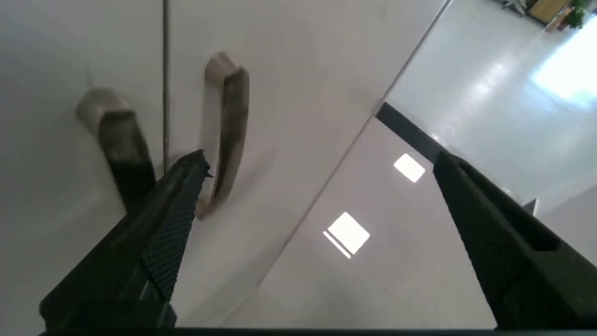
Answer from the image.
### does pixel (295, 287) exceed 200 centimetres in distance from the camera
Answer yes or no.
no

